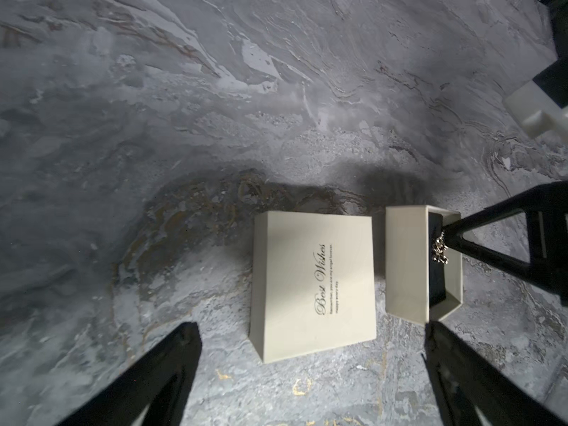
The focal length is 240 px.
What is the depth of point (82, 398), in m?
0.122
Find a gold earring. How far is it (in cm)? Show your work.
Location: (439, 249)
Endpoints: (440, 234), (440, 262)
Apparent size = 262 − 234 = 28 px
Real size ≈ 2.4 cm
Depth = focal length × real size / apparent size = 240 × 2.4 / 28 = 20.6 cm
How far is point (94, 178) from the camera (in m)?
0.136
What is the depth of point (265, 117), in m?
0.186
